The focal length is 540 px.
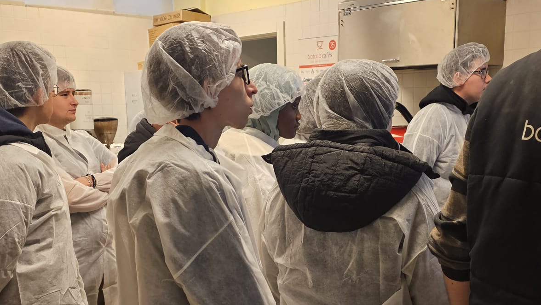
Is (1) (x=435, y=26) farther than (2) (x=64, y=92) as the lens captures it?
Yes

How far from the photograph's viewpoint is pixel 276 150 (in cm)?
163

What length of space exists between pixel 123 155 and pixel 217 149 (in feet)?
2.22

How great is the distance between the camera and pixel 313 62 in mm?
5504

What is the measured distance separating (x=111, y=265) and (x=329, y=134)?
147 centimetres

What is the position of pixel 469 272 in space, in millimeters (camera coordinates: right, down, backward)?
(412, 246, -1088)

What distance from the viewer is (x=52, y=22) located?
614 centimetres

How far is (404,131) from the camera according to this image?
451cm

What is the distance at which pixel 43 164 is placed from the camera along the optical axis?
5.99 feet

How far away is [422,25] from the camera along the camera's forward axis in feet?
13.2

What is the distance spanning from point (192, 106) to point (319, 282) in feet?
1.96

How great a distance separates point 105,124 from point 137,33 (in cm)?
130

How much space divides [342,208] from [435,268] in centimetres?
30

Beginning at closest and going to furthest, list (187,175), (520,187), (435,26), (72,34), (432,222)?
(520,187)
(187,175)
(432,222)
(435,26)
(72,34)

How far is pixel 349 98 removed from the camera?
1638 millimetres

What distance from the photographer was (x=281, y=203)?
1631 mm

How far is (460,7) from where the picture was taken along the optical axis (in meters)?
3.79

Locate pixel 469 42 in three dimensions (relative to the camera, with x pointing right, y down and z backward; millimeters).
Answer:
(1401, -770, -3826)

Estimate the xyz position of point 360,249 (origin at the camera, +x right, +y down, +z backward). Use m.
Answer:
(0.24, 0.26, -1.43)

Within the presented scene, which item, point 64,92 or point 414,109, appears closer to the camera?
point 64,92

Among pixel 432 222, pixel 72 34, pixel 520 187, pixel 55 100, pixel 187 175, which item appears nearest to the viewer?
pixel 520 187

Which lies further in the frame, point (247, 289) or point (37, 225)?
point (37, 225)

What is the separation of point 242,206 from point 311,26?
4.51 metres
